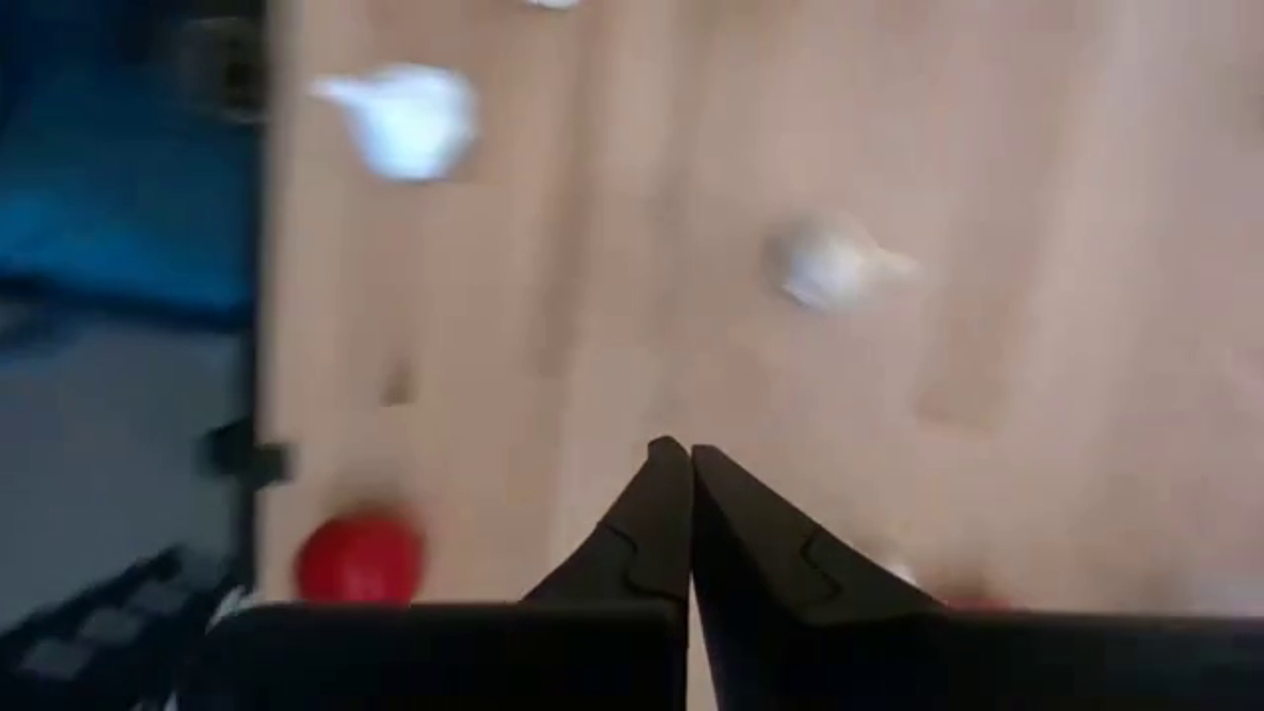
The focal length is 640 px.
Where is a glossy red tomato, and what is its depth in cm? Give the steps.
Position in the image: (358, 565)
Opposite edges: (297, 558), (421, 558)
Size in pixels = 421 - 297 = 124 px
Actual size ≈ 6.5 cm
Distance = focal length · actual size / size in pixels = 640 · 6.5 / 124 = 33.5 cm
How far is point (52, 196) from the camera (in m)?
0.392
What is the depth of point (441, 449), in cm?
37.6
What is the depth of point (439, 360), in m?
0.367
